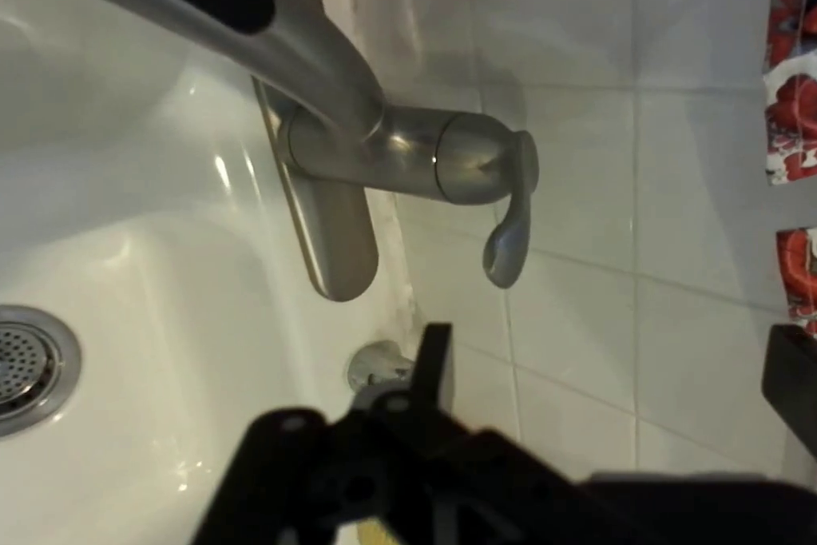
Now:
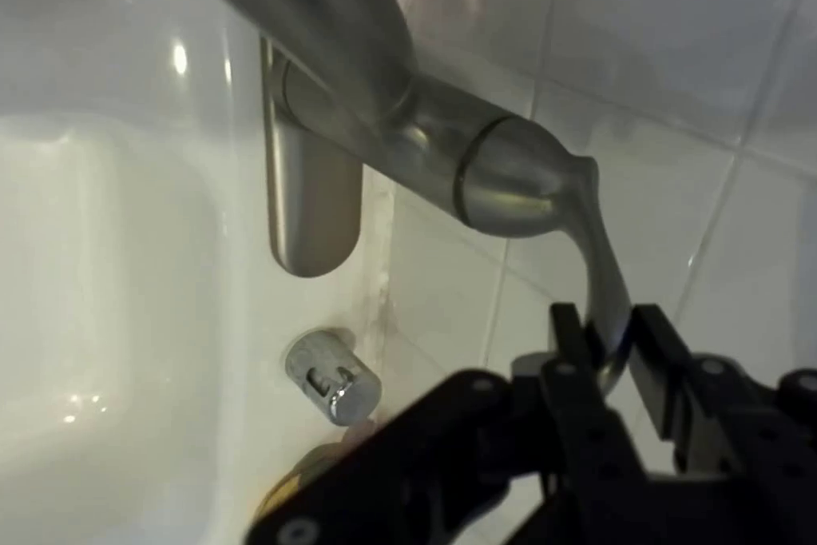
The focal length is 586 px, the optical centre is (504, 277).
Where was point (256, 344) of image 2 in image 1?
[320, 367]
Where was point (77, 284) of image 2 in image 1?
[160, 370]
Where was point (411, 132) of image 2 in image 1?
[393, 145]
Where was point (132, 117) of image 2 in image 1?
[183, 205]
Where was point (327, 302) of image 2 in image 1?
[367, 320]
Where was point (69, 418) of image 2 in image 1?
[182, 486]
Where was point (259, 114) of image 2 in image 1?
[277, 178]
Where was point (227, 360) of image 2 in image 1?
[300, 387]
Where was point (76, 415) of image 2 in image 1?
[186, 483]
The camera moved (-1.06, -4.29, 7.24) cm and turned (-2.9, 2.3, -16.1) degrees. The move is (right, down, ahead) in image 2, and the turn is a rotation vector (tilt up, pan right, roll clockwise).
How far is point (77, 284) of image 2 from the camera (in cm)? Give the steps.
Match in image 1: (160, 370)
Lens distortion: small
Corrected for the turn = (160, 370) rotated by (2.9, -2.3, 16.1) degrees = (120, 238)
Parallax in y = 238 - 284 = -46 px
Pixels from centre = 238 - 277 = -39 px
Depth = (focal length * move down - pixels from centre * move ahead) / parallax = (586 * (-4.29) - (-39) * 7.24) / (-46) = (-2513.94 - (-282.36)) / (-46) = -2231.58 / (-46) = 48.5 cm
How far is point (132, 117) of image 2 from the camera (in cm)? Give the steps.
Match in image 1: (183, 205)
Lens distortion: small
Corrected for the turn = (183, 205) rotated by (2.9, -2.3, 16.1) degrees = (186, 80)
Parallax in x = 186 - 132 = 54 px
Pixels from centre = 186 - 504 = -318 px
Depth = (focal length * move right - pixels from centre * move ahead) / parallax = (586 * (-1.06) - (-318) * 7.24) / 54 = (-621.16 - (-2302.32)) / 54 = 1681.16 / 54 = 31.1 cm
